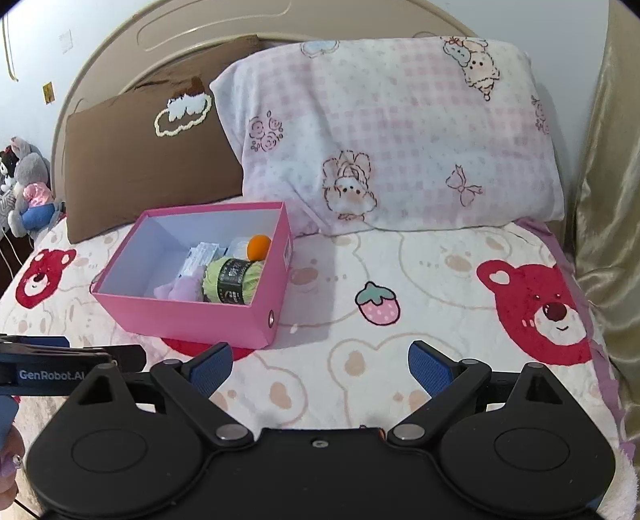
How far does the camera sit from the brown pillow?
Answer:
about 56.7 cm
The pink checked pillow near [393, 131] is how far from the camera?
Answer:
about 48.1 cm
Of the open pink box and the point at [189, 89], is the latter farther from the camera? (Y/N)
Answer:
Y
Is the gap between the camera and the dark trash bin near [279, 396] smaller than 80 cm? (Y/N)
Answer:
I can't spot any dark trash bin.
